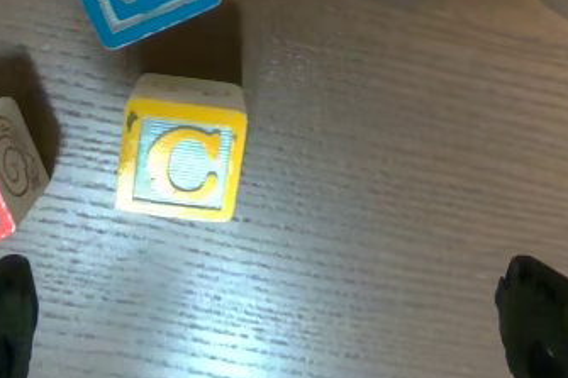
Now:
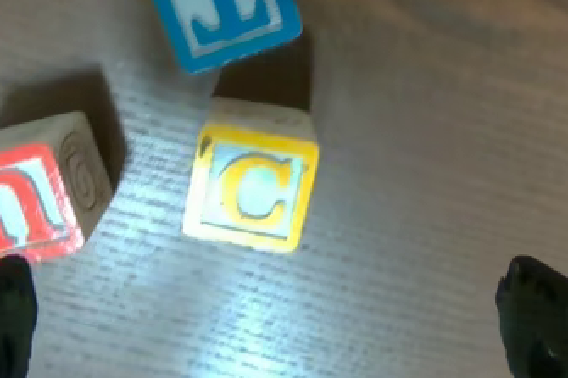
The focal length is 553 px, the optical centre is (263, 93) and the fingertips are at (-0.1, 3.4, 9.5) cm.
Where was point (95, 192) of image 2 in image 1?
[28, 177]
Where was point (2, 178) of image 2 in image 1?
out of view
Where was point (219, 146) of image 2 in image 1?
[146, 121]
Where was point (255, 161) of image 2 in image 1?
[183, 134]
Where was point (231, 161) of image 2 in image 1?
[159, 136]
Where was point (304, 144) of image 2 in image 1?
[232, 114]
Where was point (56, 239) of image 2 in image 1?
out of view
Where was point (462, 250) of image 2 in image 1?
[399, 211]
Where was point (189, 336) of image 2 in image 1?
[137, 316]
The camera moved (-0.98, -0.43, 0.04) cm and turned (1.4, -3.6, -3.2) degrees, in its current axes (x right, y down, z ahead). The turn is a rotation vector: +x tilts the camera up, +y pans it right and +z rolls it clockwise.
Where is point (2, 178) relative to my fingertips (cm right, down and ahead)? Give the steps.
Match in image 1: out of view, so can't triangulate
Depth by eye ≈ 13.6 cm
Right of the camera = (x − centre x) × depth / focal length = (2 − 263) × 13.6 / 553 = -6.4 cm
Down from the camera = (y − centre y) × depth / focal length = (178 − 93) × 13.6 / 553 = 2.1 cm
From the fingertips = (right, down, depth) − fingertips = (-6.4, 2.1, 13.6) − (-0.1, 3.4, 9.5) = (-6.3, -1.3, 4.1) cm
Would the fingertips close on that exact spot? no
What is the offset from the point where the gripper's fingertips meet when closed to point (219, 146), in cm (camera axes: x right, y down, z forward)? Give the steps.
Match in image 1: (146, 121)
Lens distortion: small
Corrected for the turn = (146, 121) rotated by (-1.4, 3.6, 3.2) degrees = (180, 129)
Disparity in x = 180 − 219 = -39 px
Pixels from centre = 180 − 263 = -83 px
Depth = (focal length × move right − pixels from centre × move ahead) / disparity = (553 × (-0.98) − (-83) × 0.04) / (-39) = (-541.94 − (-3.32)) / (-39) = -538.62 / (-39) = 13.8 cm
Right of the camera = (x − centre x) × depth / focal length = (219 − 263) × 13.8 / 553 = -1.1 cm
Down from the camera = (y − centre y) × depth / focal length = (146 − 93) × 13.8 / 553 = 1.3 cm
From the fingertips = (right, down, depth) − fingertips = (-1.1, 1.3, 13.8) − (-0.1, 3.4, 9.5) = (-1.0, -2.1, 4.3) cm
Would the fingertips close on that exact spot? no
